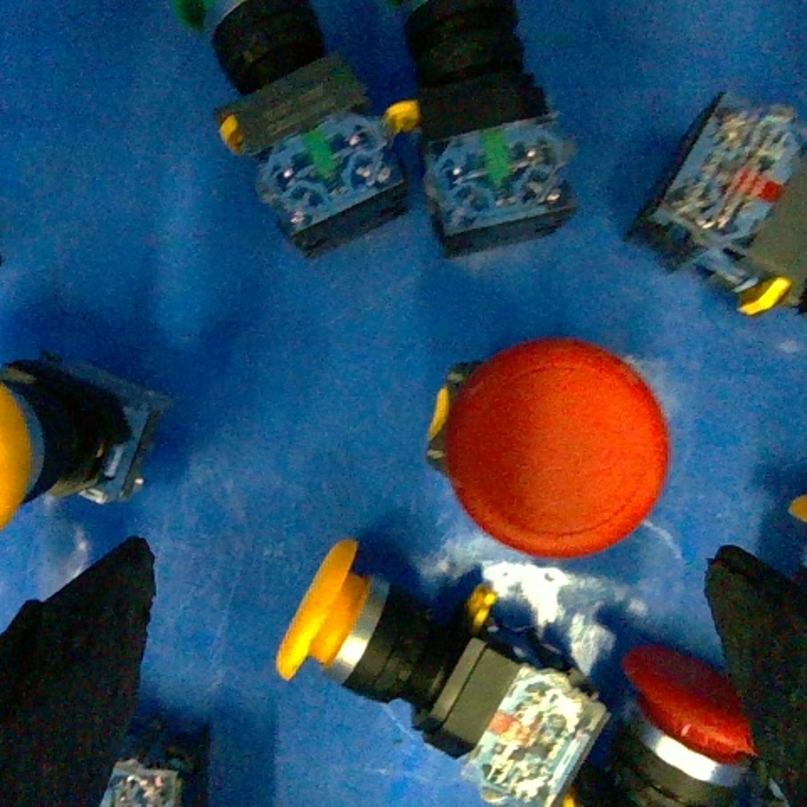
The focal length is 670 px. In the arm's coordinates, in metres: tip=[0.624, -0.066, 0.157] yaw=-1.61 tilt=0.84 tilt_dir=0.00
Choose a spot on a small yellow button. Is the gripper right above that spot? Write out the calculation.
Small yellow button: at (325, 612)
Where the gripper would land: (401, 585)
Error right in the picture ≈ -0.019 m
Error up in the picture ≈ -0.007 m
Picture right, in the arm's axes = (cos(yaw), sin(yaw)) = (cos(-1.61), sin(-1.61)) = (-0.039, -0.999)
Picture up, in the arm's axes = (-sin(yaw), cos(yaw)) = (0.999, -0.039)
Move = error right · picture right + error up · picture up = -0.019 · (-0.039, -0.999) + (-0.007) · (0.999, -0.039) = (-0.006, 0.019) m
Goal = tip + move = (0.624, -0.066) + (-0.006, 0.019) = (0.618, -0.047) m
Distance to move = √((-0.006)² + 0.019²) = 0.01992 m
Lined up (within 0.02 m)? 0.01992 < 0.02, so yes
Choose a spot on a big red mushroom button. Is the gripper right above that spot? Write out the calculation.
Big red mushroom button: at (553, 448)
Where the gripper would land: (401, 585)
Error right in the picture ≈ 0.024 m
Error up in the picture ≈ 0.020 m
Picture right, in the arm's axes = (cos(yaw), sin(yaw)) = (cos(-1.61), sin(-1.61)) = (-0.039, -0.999)
Picture up, in the arm's axes = (-sin(yaw), cos(yaw)) = (0.999, -0.039)
Move = error right · picture right + error up · picture up = 0.024 · (-0.039, -0.999) + 0.020 · (0.999, -0.039) = (0.019, -0.025) m
Goal = tip + move = (0.624, -0.066) + (0.019, -0.025) = (0.643, -0.091) m
Distance to move = √(0.019² + (-0.025)²) = 0.031 m
Lined up (within 0.02 m)? 0.031 ≥ 0.02, so no
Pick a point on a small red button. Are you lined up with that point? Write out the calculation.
Small red button: at (686, 698)
Where the gripper would land: (401, 585)
Error right in the picture ≈ 0.067 m
Error up in the picture ≈ -0.025 m
Picture right, in the arm's axes = (cos(yaw), sin(yaw)) = (cos(-1.61), sin(-1.61)) = (-0.039, -0.999)
Picture up, in the arm's axes = (-sin(yaw), cos(yaw)) = (0.999, -0.039)
Move = error right · picture right + error up · picture up = 0.067 · (-0.039, -0.999) + (-0.025) · (0.999, -0.039) = (-0.028, -0.066) m
Goal = tip + move = (0.624, -0.066) + (-0.028, -0.066) = (0.596, -0.132) m
Distance to move = √((-0.028)² + (-0.066)²) = 0.072 m
Lined up (within 0.02 m)? 0.072 ≥ 0.02, so no
